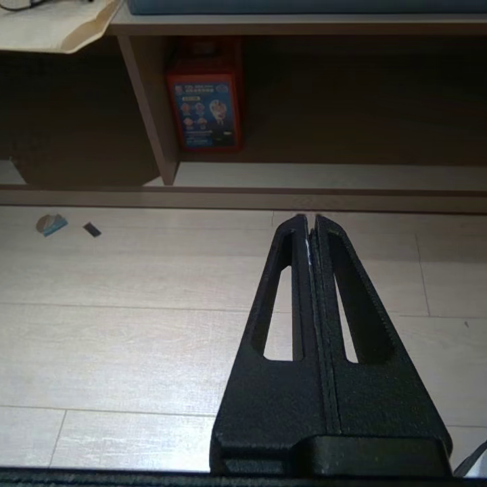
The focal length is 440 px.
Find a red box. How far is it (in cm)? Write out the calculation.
Pixel: (204, 72)
Endpoints: (169, 95), (242, 94)
Apparent size = √((242 - 169)² + (95 - 94)²) = 73 px
Real size ≈ 14.5 cm
Distance from the camera = focal length × real size / apparent size = 440 × 14.5 / 73 = 87.4 cm
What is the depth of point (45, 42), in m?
0.613
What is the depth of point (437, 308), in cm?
83.8
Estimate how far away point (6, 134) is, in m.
1.039
